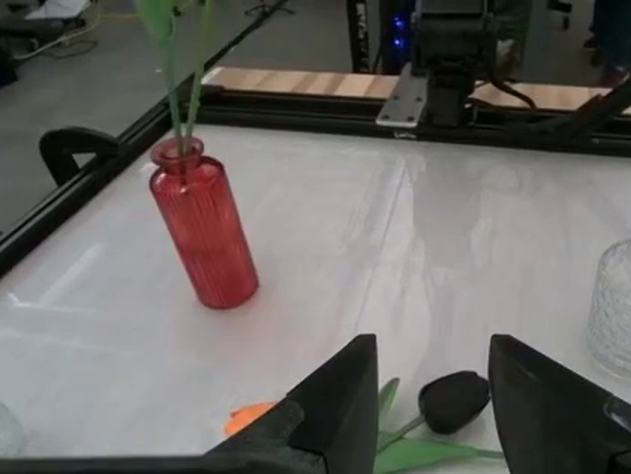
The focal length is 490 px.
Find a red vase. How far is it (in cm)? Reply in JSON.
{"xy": [189, 180], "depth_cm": 32.8}
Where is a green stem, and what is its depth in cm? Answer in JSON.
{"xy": [195, 99], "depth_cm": 32.1}
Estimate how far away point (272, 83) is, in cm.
72.3
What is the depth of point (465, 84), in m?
0.54
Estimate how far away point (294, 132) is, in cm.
61.4
